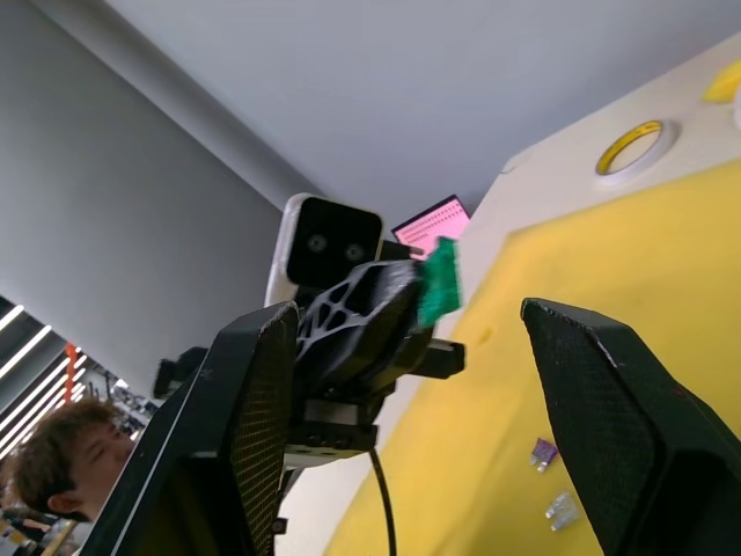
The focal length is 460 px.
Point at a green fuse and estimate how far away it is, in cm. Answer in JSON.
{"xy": [441, 298], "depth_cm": 10.0}
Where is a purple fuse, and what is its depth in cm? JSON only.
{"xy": [541, 458], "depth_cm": 28.5}
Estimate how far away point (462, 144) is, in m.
0.830
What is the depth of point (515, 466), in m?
0.298
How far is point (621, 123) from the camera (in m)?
0.527
